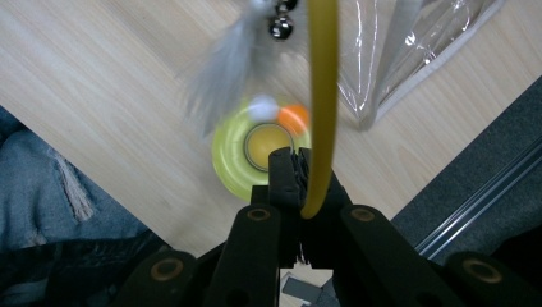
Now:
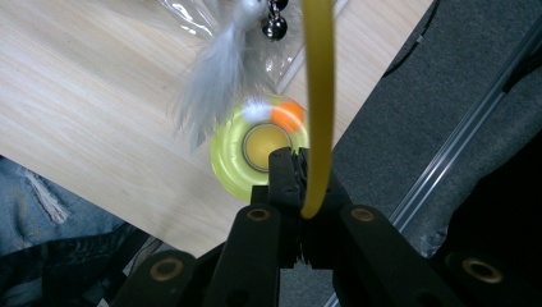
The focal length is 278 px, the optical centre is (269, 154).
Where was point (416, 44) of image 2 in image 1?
hidden
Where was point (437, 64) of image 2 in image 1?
hidden
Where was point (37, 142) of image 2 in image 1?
[81, 127]
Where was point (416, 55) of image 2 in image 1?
hidden
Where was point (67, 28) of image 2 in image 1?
[144, 2]
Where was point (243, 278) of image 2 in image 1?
on the gripper
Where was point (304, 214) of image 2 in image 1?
on the gripper
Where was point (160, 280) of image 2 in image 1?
on the gripper
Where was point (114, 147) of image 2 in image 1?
[166, 150]
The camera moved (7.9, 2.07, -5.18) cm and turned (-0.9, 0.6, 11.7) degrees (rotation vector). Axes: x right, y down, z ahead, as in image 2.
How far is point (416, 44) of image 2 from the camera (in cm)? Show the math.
Match in image 1: hidden, so can't triangulate
Depth ≈ 106.6 cm
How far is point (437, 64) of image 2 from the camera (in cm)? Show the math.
Match in image 1: hidden, so can't triangulate
Depth ≈ 109.5 cm
